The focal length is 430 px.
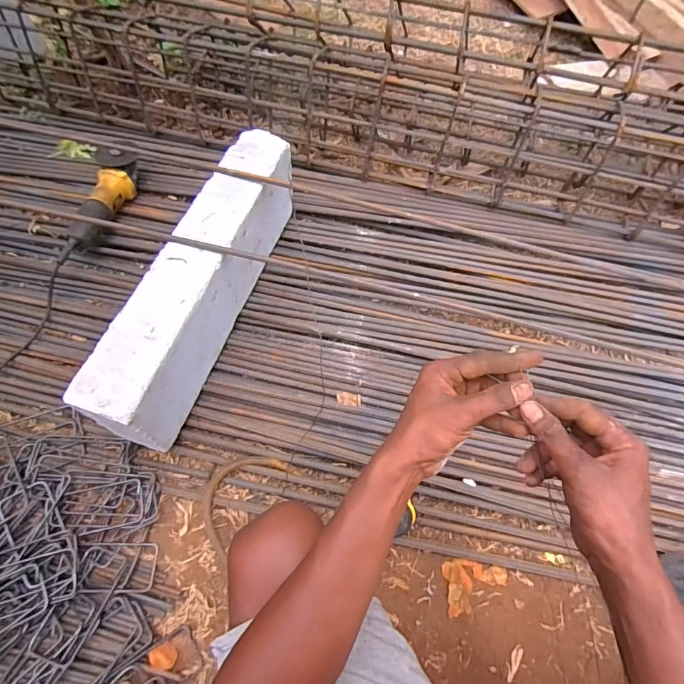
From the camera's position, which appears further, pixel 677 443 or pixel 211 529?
pixel 677 443

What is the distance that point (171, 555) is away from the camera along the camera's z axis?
72.4 centimetres

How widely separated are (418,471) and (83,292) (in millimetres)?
841

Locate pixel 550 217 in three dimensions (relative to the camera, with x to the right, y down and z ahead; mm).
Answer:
(490, -292, 1002)

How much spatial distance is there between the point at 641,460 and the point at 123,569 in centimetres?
74.0

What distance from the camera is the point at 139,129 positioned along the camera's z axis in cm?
120.3

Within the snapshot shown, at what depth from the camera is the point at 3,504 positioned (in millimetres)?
710

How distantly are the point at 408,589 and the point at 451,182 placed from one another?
95.4 centimetres

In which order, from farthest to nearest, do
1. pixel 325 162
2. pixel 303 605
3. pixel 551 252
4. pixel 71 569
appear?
pixel 325 162, pixel 551 252, pixel 71 569, pixel 303 605

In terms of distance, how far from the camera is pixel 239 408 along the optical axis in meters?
0.803

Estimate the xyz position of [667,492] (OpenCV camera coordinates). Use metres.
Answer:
(0.590, 0.272, 0.771)

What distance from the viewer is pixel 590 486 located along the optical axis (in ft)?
1.074

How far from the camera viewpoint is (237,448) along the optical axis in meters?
0.799

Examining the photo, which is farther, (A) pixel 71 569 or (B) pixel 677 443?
(B) pixel 677 443

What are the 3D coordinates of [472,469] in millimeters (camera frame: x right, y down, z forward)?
(240, 235, 785)

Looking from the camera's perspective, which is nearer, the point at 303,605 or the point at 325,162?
the point at 303,605

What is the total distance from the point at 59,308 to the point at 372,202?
735 mm

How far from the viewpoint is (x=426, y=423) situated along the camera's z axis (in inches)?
14.36

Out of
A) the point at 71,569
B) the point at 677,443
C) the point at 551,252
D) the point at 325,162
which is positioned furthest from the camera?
the point at 325,162

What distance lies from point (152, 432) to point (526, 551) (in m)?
0.665

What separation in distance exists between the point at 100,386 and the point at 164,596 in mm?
372

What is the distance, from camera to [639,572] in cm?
30.8

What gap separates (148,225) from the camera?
1013 mm
